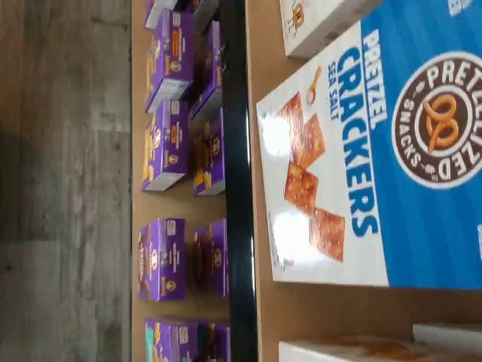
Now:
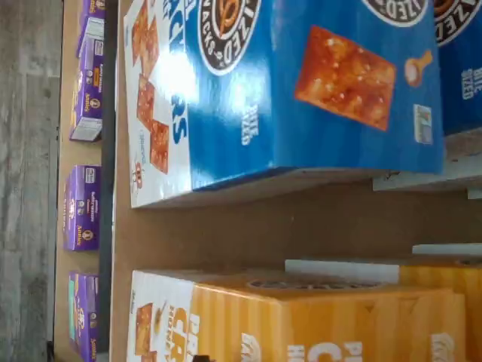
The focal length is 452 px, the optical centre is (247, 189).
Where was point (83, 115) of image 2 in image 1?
[163, 170]
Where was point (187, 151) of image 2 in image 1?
[379, 248]
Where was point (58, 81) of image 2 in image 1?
[128, 136]
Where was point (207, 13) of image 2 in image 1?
[406, 128]
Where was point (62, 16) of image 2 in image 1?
[129, 74]
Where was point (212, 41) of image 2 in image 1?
[417, 154]
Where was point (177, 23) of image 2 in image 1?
[356, 128]
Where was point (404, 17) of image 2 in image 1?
out of view
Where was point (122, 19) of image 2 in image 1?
[255, 104]
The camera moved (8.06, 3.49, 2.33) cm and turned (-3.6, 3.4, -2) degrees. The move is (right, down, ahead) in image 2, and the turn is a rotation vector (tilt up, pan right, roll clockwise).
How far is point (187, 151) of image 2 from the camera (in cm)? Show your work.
In image 1: (379, 248)
Lens distortion: small
Without the rotation = (379, 248) rotated by (3.6, -3.4, 2) degrees = (348, 223)
Disparity in x = 348 - 187 = 161 px
Pixels from centre = 348 - 247 = 101 px
Depth = (focal length * move right - pixels from centre * move ahead) / disparity = (452 * 8.06 - 101 * 2.33) / 161 = (3643.12 - 235.33) / 161 = 3407.79 / 161 = 21.2 cm
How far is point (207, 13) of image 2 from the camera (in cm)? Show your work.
In image 1: (406, 128)
Lens distortion: small
Without the rotation = (406, 128) rotated by (3.6, -3.4, 2) degrees = (380, 105)
Disparity in x = 380 - 207 = 173 px
Pixels from centre = 380 - 247 = 133 px
Depth = (focal length * move right - pixels from centre * move ahead) / disparity = (452 * 8.06 - 133 * 2.33) / 173 = (3643.12 - 309.89) / 173 = 3333.23 / 173 = 19.3 cm
